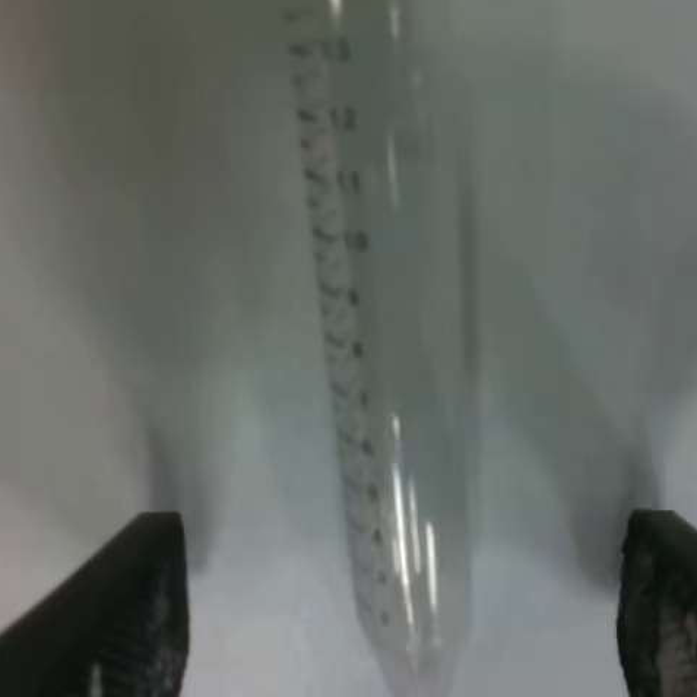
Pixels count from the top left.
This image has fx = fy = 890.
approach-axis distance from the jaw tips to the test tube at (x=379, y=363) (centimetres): 0.9
